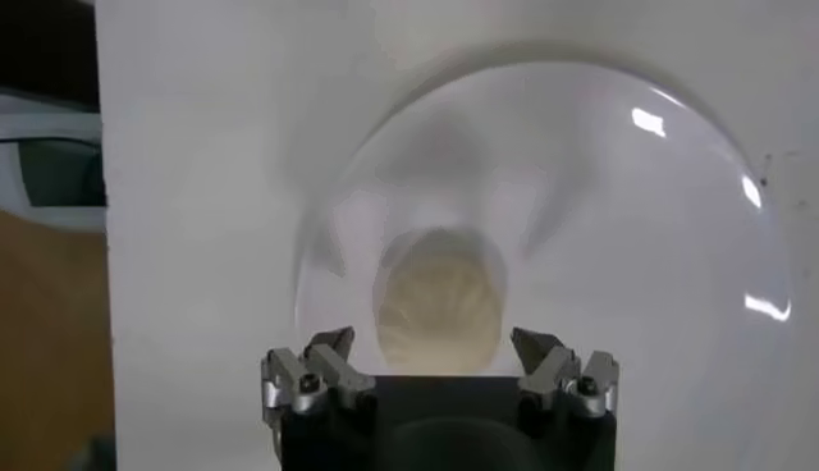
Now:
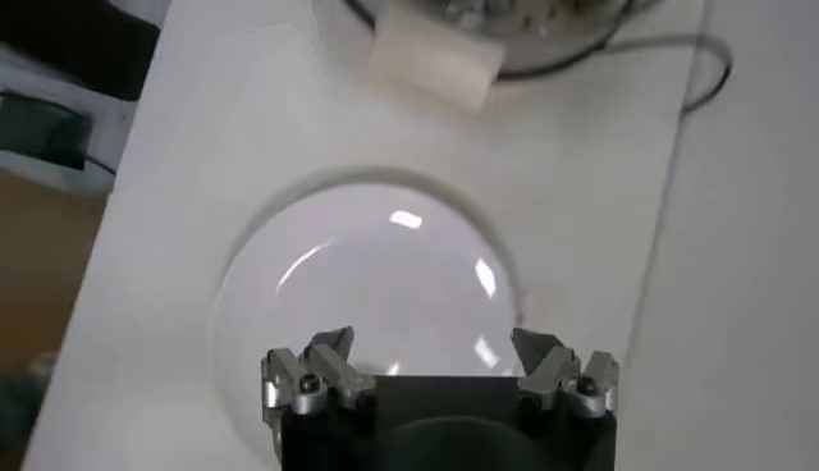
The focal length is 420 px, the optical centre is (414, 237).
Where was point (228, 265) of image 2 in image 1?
[296, 274]
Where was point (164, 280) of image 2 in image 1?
[215, 319]
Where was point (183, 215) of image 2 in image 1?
[211, 218]
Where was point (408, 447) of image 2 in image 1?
on the gripper
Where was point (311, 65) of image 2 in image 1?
out of view
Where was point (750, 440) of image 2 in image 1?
out of view
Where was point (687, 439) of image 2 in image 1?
out of view
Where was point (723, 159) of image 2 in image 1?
out of view
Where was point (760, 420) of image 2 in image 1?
out of view
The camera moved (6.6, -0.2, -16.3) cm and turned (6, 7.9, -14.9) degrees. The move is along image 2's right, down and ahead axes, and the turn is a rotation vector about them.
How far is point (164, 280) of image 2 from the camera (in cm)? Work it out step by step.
Match in image 1: (215, 319)
Lens distortion: small
Without the rotation = (215, 319) rotated by (-6, -7.9, 14.9) degrees = (111, 306)
Parallax in x = 111 - 164 = -53 px
Pixels from centre = 111 - 414 = -303 px
Depth = (focal length * move right - pixels from centre * move ahead) / parallax = (420 * 6.6 - (-303) * (-16.3)) / (-53) = (2772 - 4938.9) / (-53) = -2166.9 / (-53) = 40.9 cm
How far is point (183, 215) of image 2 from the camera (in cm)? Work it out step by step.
Match in image 1: (211, 218)
Lens distortion: small
Without the rotation = (211, 218) rotated by (-6, -7.9, 14.9) degrees = (143, 199)
Parallax in x = 143 - 183 = -40 px
Pixels from centre = 143 - 414 = -271 px
Depth = (focal length * move right - pixels from centre * move ahead) / parallax = (420 * 6.6 - (-271) * (-16.3)) / (-40) = (2772 - 4417.3) / (-40) = -1645.3 / (-40) = 41.1 cm
